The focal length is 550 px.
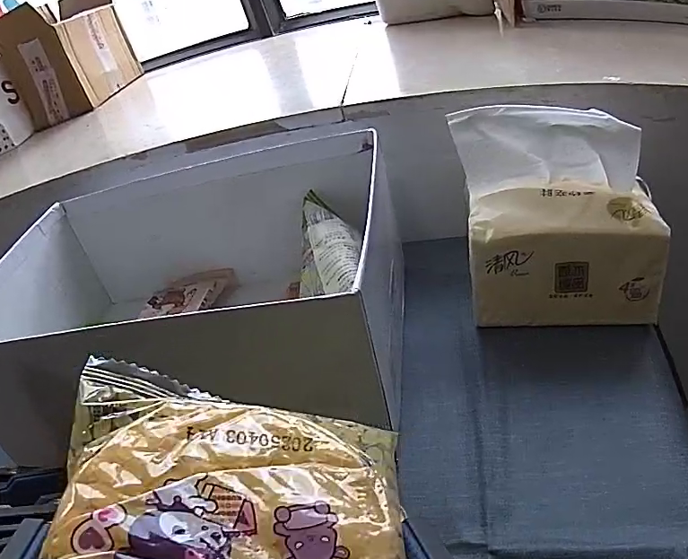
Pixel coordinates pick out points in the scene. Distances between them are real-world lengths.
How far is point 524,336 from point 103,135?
1.638ft

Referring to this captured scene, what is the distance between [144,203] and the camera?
1.441 ft

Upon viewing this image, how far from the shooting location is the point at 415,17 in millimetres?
713

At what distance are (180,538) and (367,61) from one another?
543mm

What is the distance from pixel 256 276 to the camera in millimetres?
467

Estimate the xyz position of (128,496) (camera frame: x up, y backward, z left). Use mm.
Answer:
(-42, -96, 41)

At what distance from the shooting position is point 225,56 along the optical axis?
823 mm

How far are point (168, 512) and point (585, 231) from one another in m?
0.30

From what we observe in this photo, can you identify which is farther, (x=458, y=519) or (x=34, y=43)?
(x=34, y=43)

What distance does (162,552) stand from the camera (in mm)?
87

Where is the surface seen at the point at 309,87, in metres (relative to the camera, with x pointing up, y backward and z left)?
(0.184, -0.507, 0.026)

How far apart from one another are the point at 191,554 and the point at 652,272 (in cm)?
32.7

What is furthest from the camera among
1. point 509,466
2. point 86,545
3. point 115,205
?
point 115,205

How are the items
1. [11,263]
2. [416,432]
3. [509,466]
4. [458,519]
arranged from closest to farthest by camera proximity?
1. [458,519]
2. [509,466]
3. [416,432]
4. [11,263]

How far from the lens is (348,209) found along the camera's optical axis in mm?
423

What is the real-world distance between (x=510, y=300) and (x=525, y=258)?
1.30 inches

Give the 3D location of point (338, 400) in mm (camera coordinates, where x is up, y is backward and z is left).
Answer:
(-58, -263, 2)

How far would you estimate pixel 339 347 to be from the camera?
0.798ft

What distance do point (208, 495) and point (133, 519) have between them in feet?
0.05

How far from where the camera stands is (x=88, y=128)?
0.66m

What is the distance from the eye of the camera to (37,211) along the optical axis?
51.1 cm

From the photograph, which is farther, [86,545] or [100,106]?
[100,106]

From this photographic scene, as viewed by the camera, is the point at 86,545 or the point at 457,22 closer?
the point at 86,545
